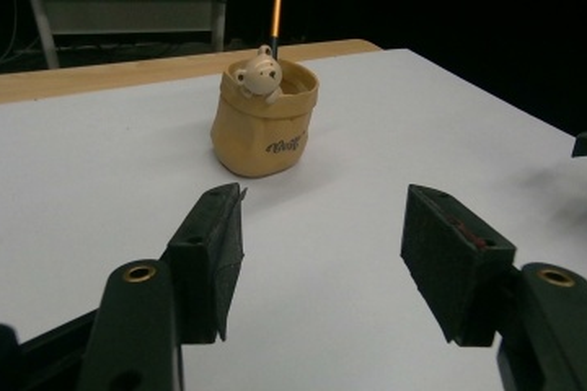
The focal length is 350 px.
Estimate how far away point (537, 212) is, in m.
0.353
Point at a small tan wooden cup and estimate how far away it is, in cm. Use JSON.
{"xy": [258, 127], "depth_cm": 27.0}
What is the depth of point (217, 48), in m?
1.709
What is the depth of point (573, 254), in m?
0.314
